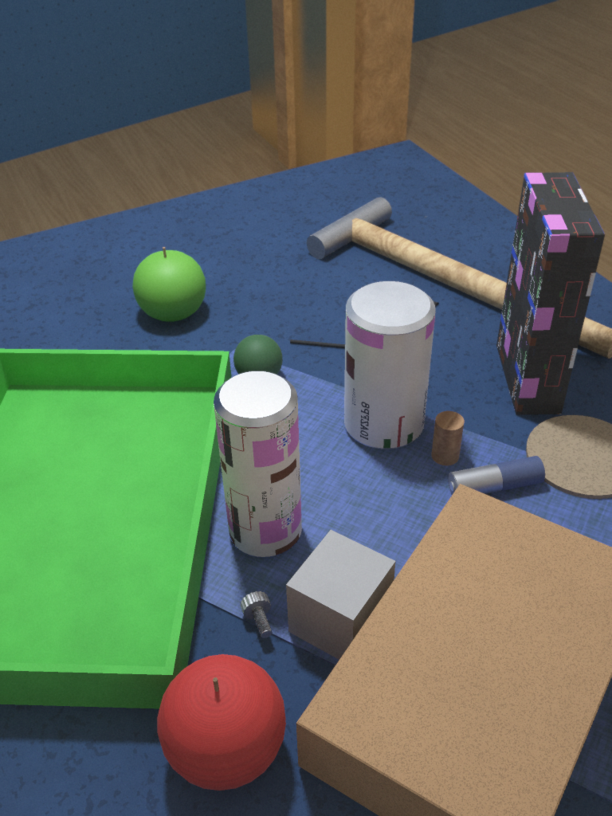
Need depth of the block at x=336, y=592 from the camera. (in inches)
Answer:
roughly 20.7 inches
How do the point at x=404, y=639 and the hammer at x=429, y=263 compare, which is closer to the camera?
Answer:
the point at x=404, y=639
What's the depth to the bolt at x=257, y=611? (in inches)
Answer:
roughly 22.1 inches
Which is at a greater distance from the camera, the point at x=168, y=21 or the box at x=547, y=290?
Answer:
the point at x=168, y=21
need distance the box at x=547, y=290 to the point at x=593, y=455
(in inches)
Answer:
roughly 5.5 inches
